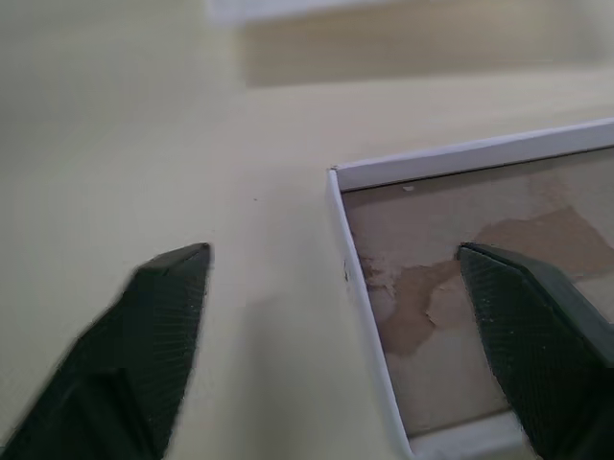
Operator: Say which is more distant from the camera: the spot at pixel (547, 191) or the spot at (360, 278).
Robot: spot at pixel (547, 191)
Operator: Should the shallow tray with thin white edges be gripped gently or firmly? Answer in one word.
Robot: Gently
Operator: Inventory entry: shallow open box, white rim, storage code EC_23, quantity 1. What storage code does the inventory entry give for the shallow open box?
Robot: The storage code is EC_23.
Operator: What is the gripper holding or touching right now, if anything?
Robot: The gripper's jaws are open and don't appear to be holding anything.
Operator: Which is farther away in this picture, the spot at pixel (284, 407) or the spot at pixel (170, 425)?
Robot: spot at pixel (284, 407)
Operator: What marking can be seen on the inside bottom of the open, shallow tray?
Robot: Irregular darker brown patches
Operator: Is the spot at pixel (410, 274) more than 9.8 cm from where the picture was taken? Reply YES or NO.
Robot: YES
